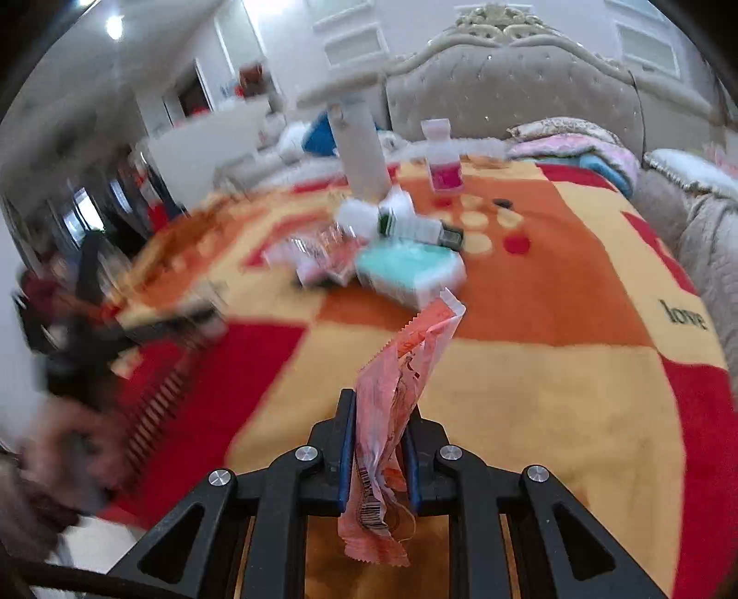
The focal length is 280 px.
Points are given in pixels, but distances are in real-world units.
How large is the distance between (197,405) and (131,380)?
6.23 inches

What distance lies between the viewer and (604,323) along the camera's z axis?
141mm

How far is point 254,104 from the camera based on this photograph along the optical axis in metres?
1.535

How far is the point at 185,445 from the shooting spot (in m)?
0.157

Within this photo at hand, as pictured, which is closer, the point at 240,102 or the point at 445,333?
the point at 445,333

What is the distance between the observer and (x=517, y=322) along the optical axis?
0.552 feet

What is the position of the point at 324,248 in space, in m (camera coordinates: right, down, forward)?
(-0.041, -0.069, 0.240)

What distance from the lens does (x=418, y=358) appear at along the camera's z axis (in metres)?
0.091

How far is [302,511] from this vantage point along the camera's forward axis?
6.4 cm

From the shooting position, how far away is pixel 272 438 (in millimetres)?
152

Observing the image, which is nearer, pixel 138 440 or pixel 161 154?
pixel 138 440

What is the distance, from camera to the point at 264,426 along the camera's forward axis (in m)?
0.159

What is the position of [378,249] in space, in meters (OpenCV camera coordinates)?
(0.006, -0.063, 0.227)

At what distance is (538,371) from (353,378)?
110mm

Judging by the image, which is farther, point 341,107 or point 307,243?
point 341,107

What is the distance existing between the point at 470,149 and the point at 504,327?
113.2 cm

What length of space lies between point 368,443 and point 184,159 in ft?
6.444

